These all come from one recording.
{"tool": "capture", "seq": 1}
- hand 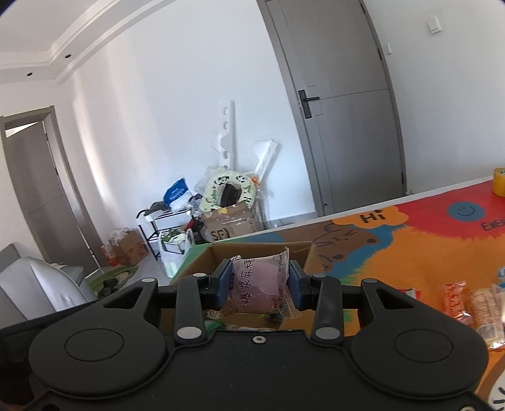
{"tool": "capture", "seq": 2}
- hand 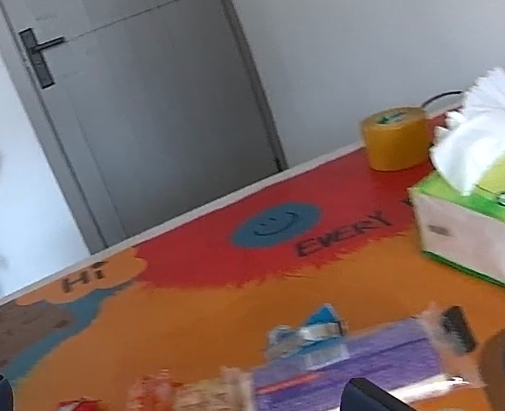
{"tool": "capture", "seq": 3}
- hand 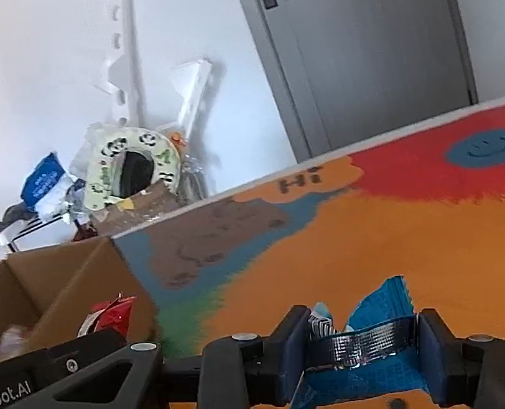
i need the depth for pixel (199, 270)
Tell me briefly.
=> About 0.45 m from the camera.
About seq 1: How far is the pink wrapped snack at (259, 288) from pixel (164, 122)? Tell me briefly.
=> About 2.05 m.
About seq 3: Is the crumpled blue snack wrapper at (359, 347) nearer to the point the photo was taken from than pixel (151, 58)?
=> Yes.
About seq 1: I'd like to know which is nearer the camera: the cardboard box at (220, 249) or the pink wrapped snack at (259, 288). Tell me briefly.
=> Looks like the pink wrapped snack.
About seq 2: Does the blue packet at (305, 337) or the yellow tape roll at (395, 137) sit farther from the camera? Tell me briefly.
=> Looks like the yellow tape roll.
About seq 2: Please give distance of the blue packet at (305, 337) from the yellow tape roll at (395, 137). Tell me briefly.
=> Straight line: 0.31 m.
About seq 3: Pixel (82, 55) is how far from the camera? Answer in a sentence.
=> The camera is 1.85 m from pixel (82, 55).
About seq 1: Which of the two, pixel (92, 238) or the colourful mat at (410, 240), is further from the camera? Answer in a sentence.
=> Pixel (92, 238), it's more distant.
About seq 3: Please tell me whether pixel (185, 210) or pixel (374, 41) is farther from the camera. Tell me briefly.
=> pixel (374, 41)
